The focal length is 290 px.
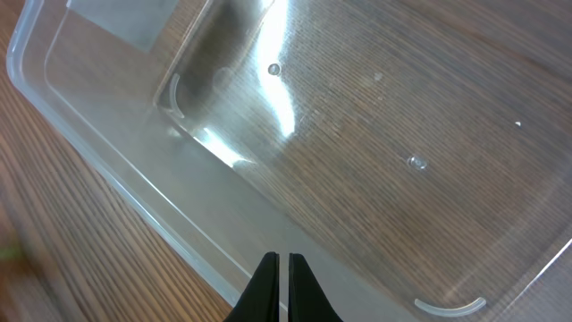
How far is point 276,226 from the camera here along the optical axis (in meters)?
0.212

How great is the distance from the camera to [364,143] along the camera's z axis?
19.5 centimetres

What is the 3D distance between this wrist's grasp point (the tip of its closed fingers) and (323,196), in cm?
11.1

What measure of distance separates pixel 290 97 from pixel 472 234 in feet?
0.481

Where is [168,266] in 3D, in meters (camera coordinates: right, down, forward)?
(-0.096, 0.088, 0.241)

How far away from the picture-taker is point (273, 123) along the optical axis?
0.216 m

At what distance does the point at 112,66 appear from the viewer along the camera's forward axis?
0.270 metres

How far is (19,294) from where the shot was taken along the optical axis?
0.298 meters

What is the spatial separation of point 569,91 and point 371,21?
0.121 meters

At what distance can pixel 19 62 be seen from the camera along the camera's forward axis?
161mm

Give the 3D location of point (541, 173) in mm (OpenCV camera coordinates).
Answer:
(147, 7, 164)

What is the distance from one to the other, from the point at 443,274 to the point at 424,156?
73mm

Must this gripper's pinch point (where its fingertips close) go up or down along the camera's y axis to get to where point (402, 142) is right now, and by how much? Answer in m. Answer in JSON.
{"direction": "up", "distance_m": 0.046}

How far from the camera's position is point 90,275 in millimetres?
268

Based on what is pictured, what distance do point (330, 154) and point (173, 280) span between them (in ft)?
0.541

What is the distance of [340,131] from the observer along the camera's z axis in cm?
20.1

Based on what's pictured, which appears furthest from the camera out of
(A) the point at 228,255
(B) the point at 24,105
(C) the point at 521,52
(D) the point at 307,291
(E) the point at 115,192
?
(B) the point at 24,105

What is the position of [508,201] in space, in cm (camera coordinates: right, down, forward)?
(13.2, 2.4, 16.8)

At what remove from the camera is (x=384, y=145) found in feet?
0.627

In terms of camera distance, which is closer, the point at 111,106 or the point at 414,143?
the point at 414,143

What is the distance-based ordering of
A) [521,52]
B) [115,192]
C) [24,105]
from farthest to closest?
[24,105], [115,192], [521,52]

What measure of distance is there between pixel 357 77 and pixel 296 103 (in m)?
0.046

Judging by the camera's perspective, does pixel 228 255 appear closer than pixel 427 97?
No

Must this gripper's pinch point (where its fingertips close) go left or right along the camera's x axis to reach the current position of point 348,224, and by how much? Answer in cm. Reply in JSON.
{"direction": "right", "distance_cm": 4.4}

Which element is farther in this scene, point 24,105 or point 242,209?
point 24,105

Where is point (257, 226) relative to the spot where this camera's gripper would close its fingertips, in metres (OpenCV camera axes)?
(-0.019, 0.015, 0.122)

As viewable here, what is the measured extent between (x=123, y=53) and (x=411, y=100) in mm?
251
